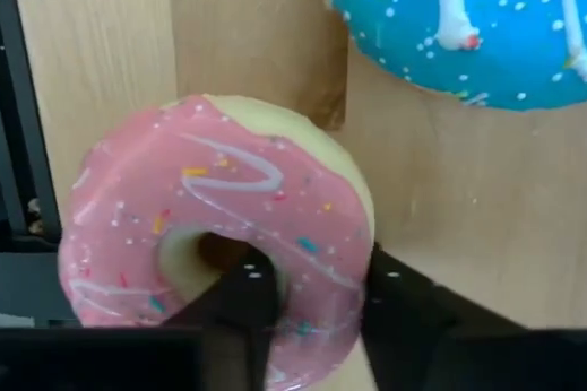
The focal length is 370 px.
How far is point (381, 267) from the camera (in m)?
0.085
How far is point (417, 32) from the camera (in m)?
0.066
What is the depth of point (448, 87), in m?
0.071
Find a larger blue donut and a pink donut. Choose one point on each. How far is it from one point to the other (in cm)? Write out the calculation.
Larger blue donut: at (480, 41), depth: about 6.4 cm
Pink donut: at (182, 172), depth: about 7.6 cm
Gap in the image plane: about 6.0 cm
Depth gap = 7.6 - 6.4 = 1.2 cm
Total distance = sqrt(gap in the image plane^2 + depth gap^2) = sqrt(6.0^2 + 1.2^2) = 6.1 cm
